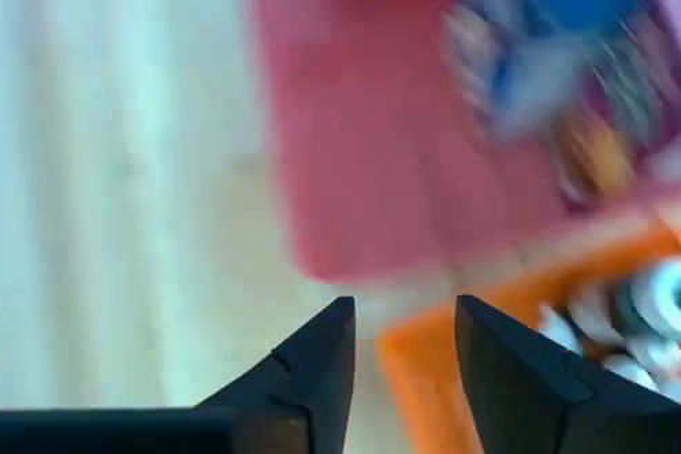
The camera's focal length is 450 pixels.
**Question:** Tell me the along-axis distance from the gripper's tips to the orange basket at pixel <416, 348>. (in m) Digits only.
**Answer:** 0.100

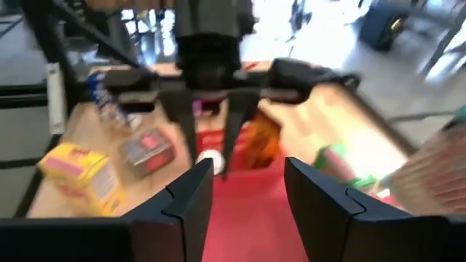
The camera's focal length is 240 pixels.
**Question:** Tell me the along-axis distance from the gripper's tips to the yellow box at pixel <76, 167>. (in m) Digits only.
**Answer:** 0.152

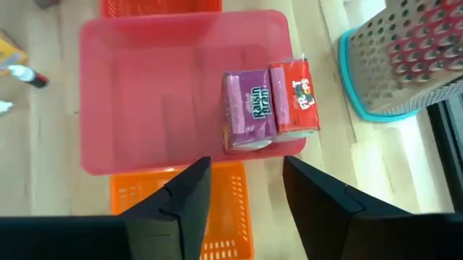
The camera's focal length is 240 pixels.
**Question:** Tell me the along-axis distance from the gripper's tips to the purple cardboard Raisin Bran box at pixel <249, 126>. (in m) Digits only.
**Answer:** 0.103

